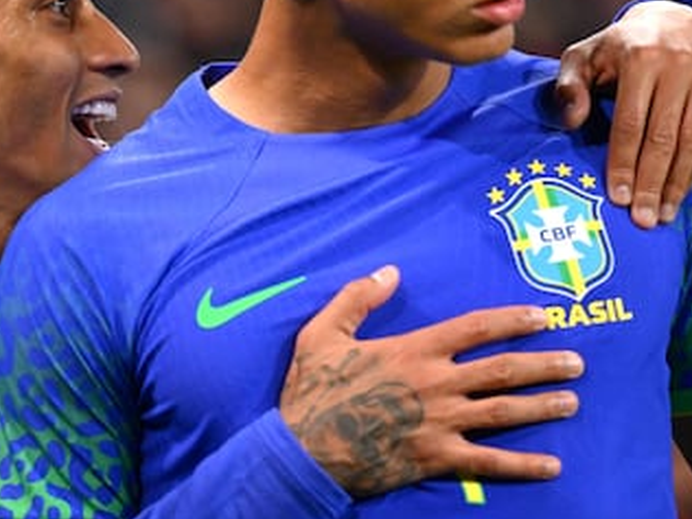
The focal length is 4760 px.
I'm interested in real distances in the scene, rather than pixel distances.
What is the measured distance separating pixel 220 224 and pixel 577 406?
485 mm

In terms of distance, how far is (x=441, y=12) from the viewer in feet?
18.2

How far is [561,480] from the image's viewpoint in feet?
17.8

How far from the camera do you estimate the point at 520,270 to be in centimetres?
554

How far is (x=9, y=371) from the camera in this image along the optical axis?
555 cm

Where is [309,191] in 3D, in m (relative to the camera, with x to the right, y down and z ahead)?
(-0.04, -0.08, 5.64)

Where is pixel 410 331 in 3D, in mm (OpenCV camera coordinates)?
(74, 83, 5471)

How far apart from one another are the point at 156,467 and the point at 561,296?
1.69ft

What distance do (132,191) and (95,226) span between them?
9cm

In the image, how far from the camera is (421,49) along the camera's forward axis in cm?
563

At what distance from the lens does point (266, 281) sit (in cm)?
549

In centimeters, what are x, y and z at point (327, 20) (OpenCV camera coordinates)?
(-2, -29, 579)

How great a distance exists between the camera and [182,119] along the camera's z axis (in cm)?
592

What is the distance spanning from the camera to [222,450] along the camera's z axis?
5323 mm

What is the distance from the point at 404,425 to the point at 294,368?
0.16 m

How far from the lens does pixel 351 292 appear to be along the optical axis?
213 inches

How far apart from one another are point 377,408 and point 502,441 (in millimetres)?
198

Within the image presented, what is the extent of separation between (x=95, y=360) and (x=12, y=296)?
19 centimetres
